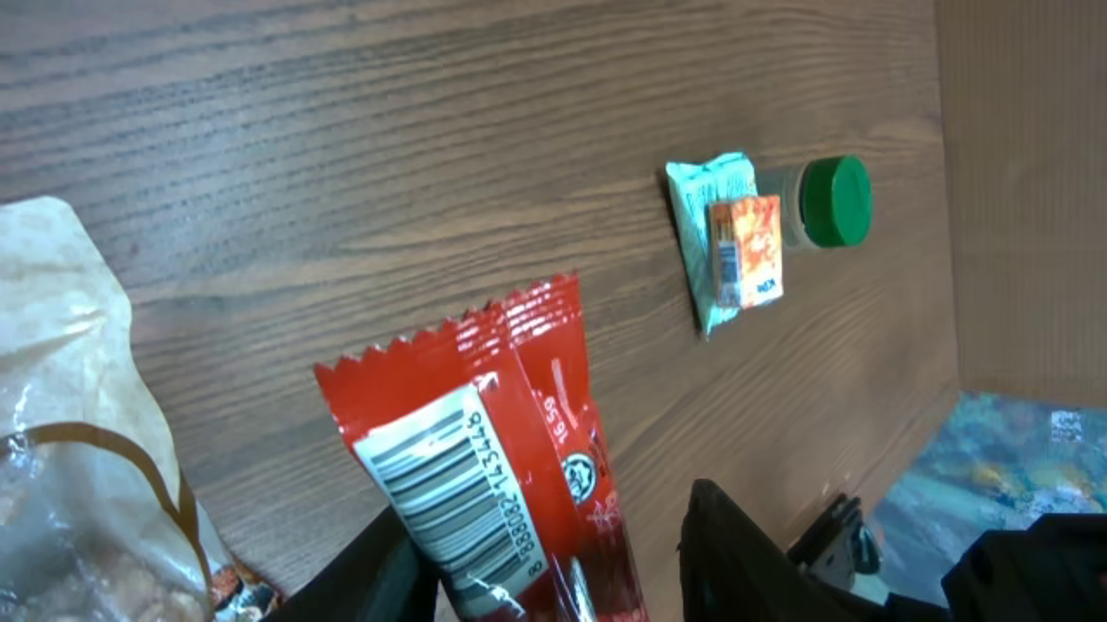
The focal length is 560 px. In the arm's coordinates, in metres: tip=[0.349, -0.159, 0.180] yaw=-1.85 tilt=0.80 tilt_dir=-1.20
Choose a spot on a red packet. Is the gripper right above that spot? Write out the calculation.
Red packet: at (502, 458)
Where the gripper would land: (549, 510)
Error right in the image ≈ -0.016 m
Error up in the image ≈ 0.014 m
Image right, in the arm's axes = (cos(yaw), sin(yaw)) = (cos(-1.85), sin(-1.85)) = (-0.276, -0.961)
Image up, in the arm's axes = (-sin(yaw), cos(yaw)) = (0.961, -0.276)
Move = error right * image right + error up * image up = -0.016 * (-0.276, -0.961) + 0.014 * (0.961, -0.276) = (0.018, 0.012) m
New position = tip + move = (0.349, -0.159) + (0.018, 0.012) = (0.367, -0.147) m
Distance to move = sqrt(0.018^2 + 0.012^2) = 0.022 m
Lined up (within 0.02 m)? 0.022 >= 0.02, so no
